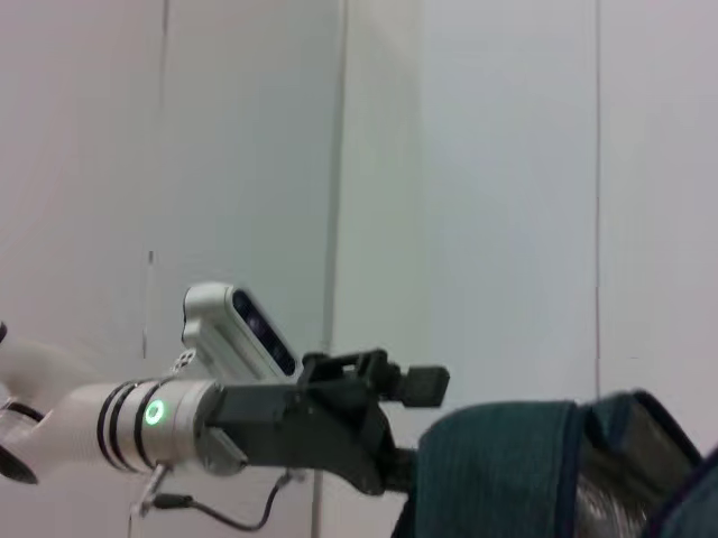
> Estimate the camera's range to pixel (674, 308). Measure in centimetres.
59.4 cm
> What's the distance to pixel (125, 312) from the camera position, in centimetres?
128.5 cm
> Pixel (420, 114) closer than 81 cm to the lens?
no
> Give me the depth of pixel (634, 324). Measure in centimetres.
63.4 cm
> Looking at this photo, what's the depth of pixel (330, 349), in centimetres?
138.0 cm
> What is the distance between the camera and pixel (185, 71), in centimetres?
131.6 cm
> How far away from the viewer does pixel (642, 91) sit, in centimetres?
63.3 cm
